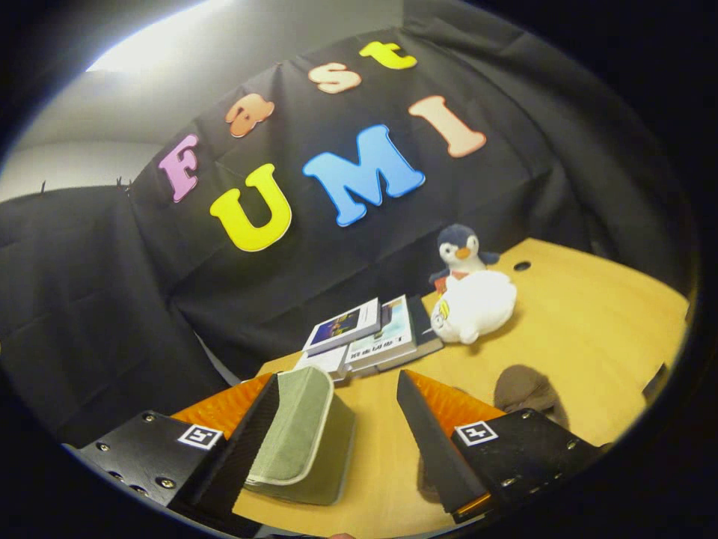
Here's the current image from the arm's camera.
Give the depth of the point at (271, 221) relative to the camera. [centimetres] Roughly 88.3 cm
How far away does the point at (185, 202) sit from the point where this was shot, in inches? Roughly 34.7 in
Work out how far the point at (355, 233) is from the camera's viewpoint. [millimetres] Roughly 870 mm
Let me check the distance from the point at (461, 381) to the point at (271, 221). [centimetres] Roughly 85.0 cm
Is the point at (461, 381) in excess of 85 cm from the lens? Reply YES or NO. NO
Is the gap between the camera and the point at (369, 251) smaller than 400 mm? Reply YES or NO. NO
